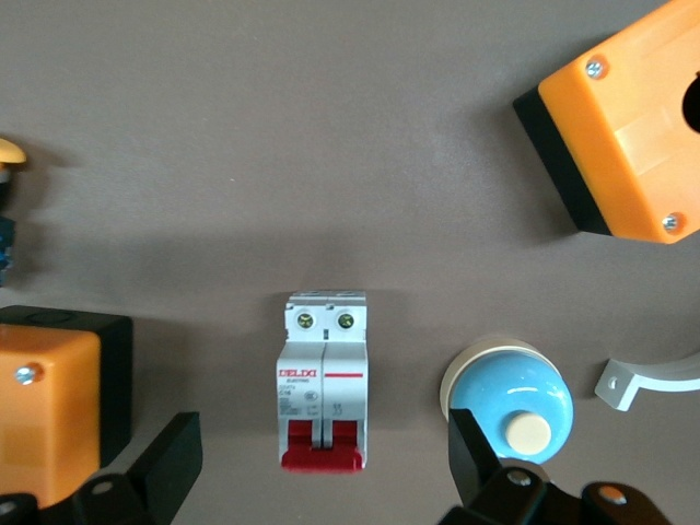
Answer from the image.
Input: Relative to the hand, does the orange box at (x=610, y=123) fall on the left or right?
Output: From what I can see, right.
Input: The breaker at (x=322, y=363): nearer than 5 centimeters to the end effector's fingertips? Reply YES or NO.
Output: YES
